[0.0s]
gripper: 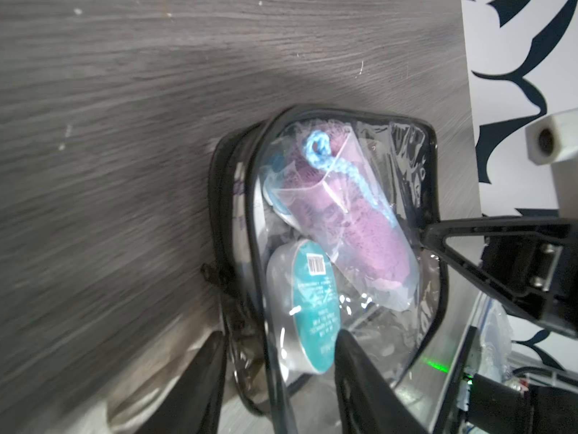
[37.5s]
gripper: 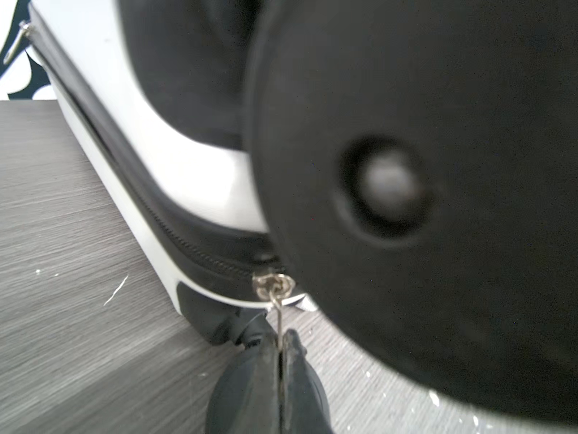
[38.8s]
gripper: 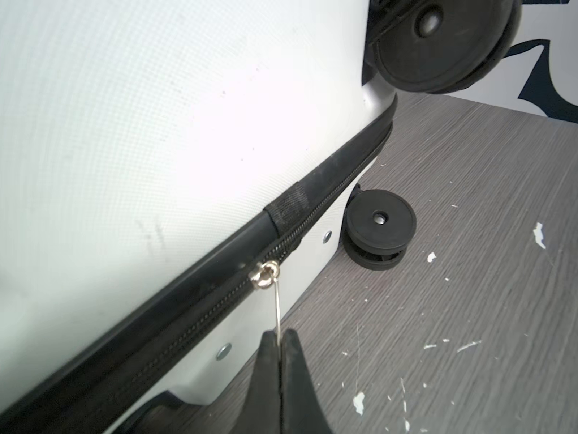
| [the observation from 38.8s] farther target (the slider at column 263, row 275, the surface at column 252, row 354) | surface at column 252, row 354 |
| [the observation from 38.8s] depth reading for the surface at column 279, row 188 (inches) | 4 |
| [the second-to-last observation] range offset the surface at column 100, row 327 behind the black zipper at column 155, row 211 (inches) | 2 |
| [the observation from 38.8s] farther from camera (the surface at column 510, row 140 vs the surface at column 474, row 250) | surface at column 510, row 140 |
